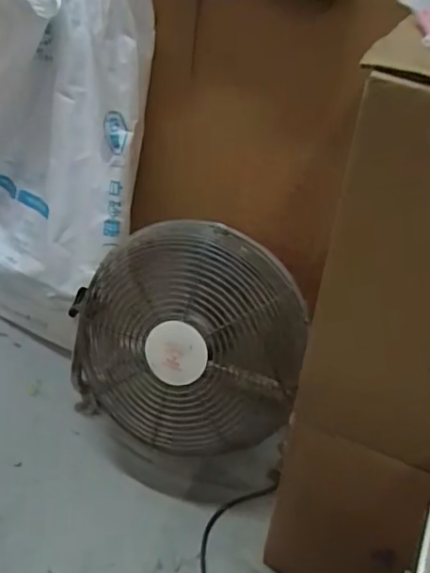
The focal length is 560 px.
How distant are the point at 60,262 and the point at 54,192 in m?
0.130

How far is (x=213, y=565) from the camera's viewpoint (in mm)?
868

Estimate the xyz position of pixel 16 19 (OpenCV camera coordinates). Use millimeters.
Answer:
(-301, -404, 836)

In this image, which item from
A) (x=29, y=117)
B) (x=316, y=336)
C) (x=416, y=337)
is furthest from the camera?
(x=29, y=117)

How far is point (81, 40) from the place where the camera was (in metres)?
0.950

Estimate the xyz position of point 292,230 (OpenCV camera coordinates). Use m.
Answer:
(0.160, -0.115, 1.153)

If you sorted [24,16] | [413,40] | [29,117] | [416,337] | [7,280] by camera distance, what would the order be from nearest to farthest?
1. [413,40]
2. [416,337]
3. [24,16]
4. [29,117]
5. [7,280]

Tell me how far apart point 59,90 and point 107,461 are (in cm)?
65.7

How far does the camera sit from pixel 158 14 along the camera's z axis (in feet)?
2.967

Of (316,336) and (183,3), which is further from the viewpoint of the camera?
(183,3)

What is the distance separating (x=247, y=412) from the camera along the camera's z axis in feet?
2.836

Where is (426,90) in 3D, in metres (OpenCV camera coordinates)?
(0.140, -0.129, 0.365)

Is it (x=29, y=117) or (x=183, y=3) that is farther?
(x=29, y=117)

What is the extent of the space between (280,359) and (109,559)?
414mm

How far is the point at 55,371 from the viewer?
1123mm

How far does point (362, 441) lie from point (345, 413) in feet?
0.127

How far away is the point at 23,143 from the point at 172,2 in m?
0.368

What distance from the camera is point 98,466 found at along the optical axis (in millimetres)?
998

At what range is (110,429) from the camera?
3.444 ft

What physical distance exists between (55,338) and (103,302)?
1.051ft

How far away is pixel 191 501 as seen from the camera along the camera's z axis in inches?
38.27

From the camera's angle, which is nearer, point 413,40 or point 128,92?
point 413,40

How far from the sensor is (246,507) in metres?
0.947
